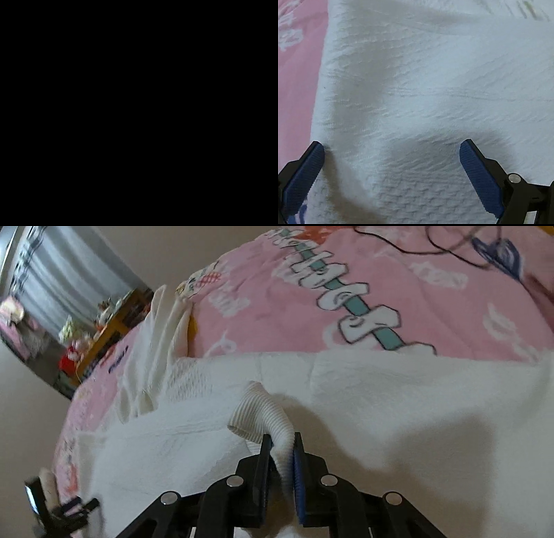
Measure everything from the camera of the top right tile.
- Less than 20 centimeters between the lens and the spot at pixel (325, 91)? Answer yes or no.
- Yes
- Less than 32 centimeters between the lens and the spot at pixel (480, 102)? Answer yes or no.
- Yes
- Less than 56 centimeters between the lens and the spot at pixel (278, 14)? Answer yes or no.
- Yes
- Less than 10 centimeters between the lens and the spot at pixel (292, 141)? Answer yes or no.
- No
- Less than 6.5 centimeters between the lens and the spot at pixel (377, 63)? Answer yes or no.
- No
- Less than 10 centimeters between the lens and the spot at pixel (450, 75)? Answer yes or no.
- No
